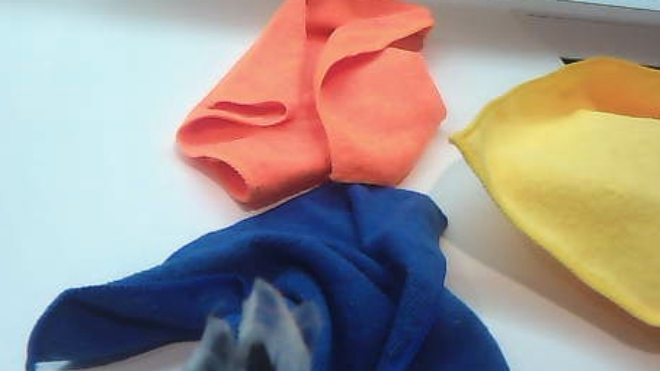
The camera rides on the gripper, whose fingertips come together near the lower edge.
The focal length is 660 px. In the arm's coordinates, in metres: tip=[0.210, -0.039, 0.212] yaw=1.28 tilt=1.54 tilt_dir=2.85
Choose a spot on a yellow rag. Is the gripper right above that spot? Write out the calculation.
Yellow rag: pixel (614, 160)
Spot straight below the gripper: below the image
Error right in the image ~ 0.205 m
Error up in the image ~ 0.249 m
Image right, in the arm's axes = (cos(yaw), sin(yaw)) = (cos(1.28), sin(1.28)) = (0.287, 0.958)
Image up, in the arm's axes = (-sin(yaw), cos(yaw)) = (-0.958, 0.287)
Move = error right * image right + error up * image up = 0.205 * (0.287, 0.958) + 0.249 * (-0.958, 0.287) = (-0.180, 0.268) m
Target = tip + move = (0.210, -0.039) + (-0.180, 0.268) = (0.030, 0.229) m
Distance to move = sqrt((-0.180)**2 + 0.268**2) = 0.323 m
Lined up (within 0.02 m)? 0.323 >= 0.02, so no
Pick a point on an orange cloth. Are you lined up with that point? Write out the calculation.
Orange cloth: pixel (333, 96)
Spot straight below the gripper: below the image
Error right in the image ~ 0.049 m
Error up in the image ~ 0.326 m
Image right, in the arm's axes = (cos(yaw), sin(yaw)) = (cos(1.28), sin(1.28)) = (0.287, 0.958)
Image up, in the arm's axes = (-sin(yaw), cos(yaw)) = (-0.958, 0.287)
Move = error right * image right + error up * image up = 0.049 * (0.287, 0.958) + 0.326 * (-0.958, 0.287) = (-0.298, 0.141) m
Target = tip + move = (0.210, -0.039) + (-0.298, 0.141) = (-0.088, 0.102) m
Distance to move = sqrt((-0.298)**2 + 0.141**2) = 0.330 m
Lined up (within 0.02 m)? 0.330 >= 0.02, so no
